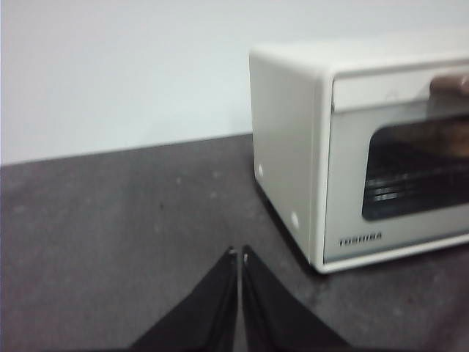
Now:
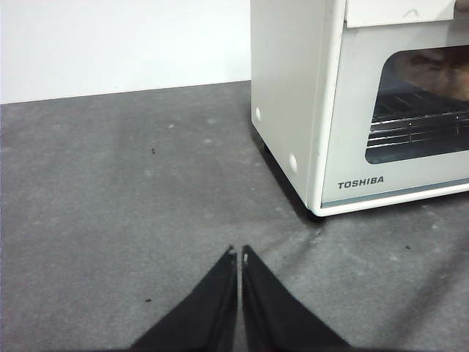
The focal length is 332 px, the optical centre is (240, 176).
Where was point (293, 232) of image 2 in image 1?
[298, 287]
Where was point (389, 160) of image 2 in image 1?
[385, 218]
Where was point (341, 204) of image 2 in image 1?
[343, 259]
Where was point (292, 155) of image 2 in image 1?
[293, 214]
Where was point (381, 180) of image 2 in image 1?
[379, 236]
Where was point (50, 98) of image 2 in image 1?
[63, 155]
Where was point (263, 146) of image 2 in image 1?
[266, 200]
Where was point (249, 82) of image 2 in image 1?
[251, 135]
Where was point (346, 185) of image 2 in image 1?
[347, 243]
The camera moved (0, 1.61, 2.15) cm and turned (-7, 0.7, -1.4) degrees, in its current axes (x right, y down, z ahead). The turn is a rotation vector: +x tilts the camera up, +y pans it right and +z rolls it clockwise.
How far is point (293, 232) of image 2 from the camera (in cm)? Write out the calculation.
In image 1: (298, 287)
Lens distortion: small
With the camera's turn undone = (298, 287) rotated by (7, -0.7, 1.4) degrees = (290, 245)
Parallax in y = 245 - 232 = 13 px
Pixels from centre = 245 - 176 = 69 px
Depth = (focal length * move down - pixels from centre * move ahead) / parallax = (332 * 1.61 - 69 * 2.15) / 13 = (534.52 - 148.35) / 13 = 386.17 / 13 = 29.7 cm
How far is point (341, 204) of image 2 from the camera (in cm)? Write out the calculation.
In image 1: (343, 259)
Lens distortion: small
With the camera's turn undone = (343, 259) rotated by (7, -0.7, 1.4) degrees = (335, 219)
Parallax in y = 219 - 204 = 15 px
Pixels from centre = 219 - 176 = 43 px
Depth = (focal length * move down - pixels from centre * move ahead) / parallax = (332 * 1.61 - 43 * 2.15) / 15 = (534.52 - 92.45) / 15 = 442.07 / 15 = 29.5 cm
